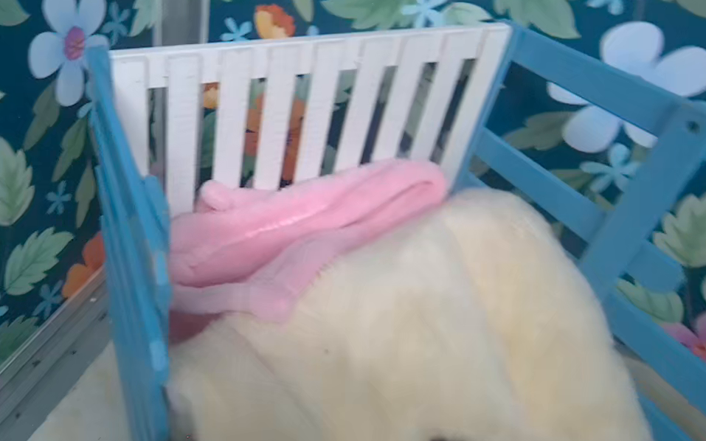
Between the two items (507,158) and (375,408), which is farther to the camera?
(507,158)

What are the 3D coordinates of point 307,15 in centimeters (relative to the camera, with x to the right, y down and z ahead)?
(-4.2, -16.9, 43.3)

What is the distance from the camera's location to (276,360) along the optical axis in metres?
0.217

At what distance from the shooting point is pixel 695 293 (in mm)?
484

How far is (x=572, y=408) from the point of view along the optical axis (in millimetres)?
320

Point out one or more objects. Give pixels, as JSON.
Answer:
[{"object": "crib", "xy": [132, 234]}]

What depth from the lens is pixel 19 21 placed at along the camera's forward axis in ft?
0.926

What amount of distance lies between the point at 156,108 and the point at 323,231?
0.118 metres

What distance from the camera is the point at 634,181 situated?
1.112 ft

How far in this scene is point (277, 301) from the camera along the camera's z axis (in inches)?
9.16

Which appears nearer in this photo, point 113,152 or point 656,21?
point 113,152

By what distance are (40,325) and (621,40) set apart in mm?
486

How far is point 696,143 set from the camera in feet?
1.016

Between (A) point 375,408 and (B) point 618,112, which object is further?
(B) point 618,112

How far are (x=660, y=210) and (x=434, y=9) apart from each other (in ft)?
0.639

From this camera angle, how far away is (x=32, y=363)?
343mm

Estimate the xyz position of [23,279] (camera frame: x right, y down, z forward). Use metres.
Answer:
(-0.263, 0.047, 0.349)

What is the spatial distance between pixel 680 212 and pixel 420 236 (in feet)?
0.831
